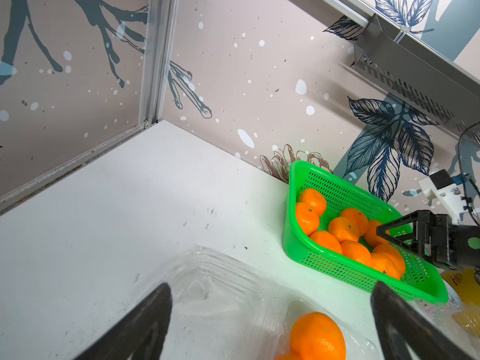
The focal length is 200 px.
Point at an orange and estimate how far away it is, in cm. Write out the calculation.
Location: (316, 340)
Edges: (290, 335), (343, 335)
Span in pixels = 343 - 290 = 53 px
Real span: about 7.2 cm
Distance = focal length * real span / span in pixels = 200 * 7.2 / 53 = 27.2 cm
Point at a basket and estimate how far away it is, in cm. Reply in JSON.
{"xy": [424, 271], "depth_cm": 46.3}
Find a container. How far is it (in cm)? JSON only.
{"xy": [235, 313], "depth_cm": 30.4}
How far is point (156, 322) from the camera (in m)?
0.083
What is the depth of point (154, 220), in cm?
35.0
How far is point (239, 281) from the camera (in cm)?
34.0
